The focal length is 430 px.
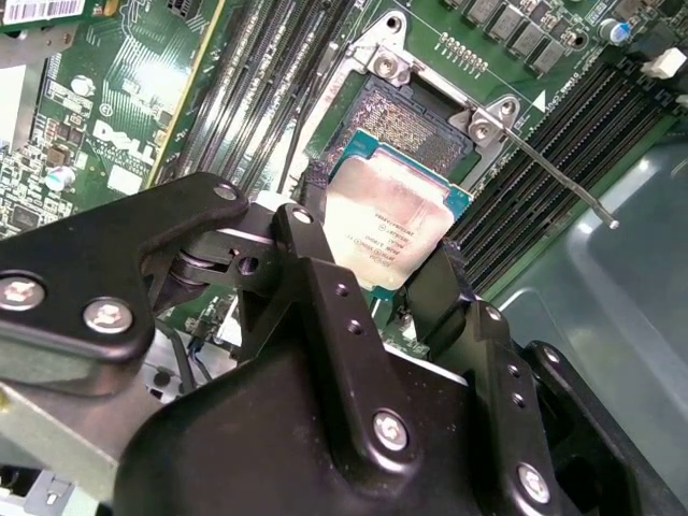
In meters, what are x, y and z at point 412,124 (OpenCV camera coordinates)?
(0.028, -0.053, 0.172)

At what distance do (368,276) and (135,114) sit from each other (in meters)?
0.117

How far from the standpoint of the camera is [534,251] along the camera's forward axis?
20.6 cm

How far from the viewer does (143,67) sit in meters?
0.165

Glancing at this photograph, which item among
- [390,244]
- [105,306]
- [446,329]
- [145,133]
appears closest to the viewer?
[105,306]

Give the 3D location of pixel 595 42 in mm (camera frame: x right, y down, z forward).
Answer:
(94, -79, 157)

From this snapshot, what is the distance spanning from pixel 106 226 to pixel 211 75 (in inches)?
3.94

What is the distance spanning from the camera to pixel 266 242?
10.5cm

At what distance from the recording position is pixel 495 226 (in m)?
0.197

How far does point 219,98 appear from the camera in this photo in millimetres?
167

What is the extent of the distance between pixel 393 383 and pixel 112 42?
166 mm

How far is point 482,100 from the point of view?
169 millimetres

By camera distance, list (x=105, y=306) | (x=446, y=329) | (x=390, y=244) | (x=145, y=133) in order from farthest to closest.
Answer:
1. (x=145, y=133)
2. (x=390, y=244)
3. (x=446, y=329)
4. (x=105, y=306)

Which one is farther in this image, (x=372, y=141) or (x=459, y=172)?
(x=459, y=172)

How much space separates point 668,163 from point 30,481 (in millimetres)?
323

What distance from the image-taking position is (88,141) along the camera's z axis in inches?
7.14

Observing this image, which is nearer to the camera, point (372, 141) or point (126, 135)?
point (372, 141)

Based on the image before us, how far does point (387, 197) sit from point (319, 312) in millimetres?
70

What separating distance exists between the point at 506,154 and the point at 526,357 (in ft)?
0.327

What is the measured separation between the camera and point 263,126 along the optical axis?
174mm

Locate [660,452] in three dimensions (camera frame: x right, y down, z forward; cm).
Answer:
(9.5, 5.9, 12.6)

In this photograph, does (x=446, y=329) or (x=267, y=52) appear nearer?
(x=446, y=329)

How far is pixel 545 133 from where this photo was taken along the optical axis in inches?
6.76
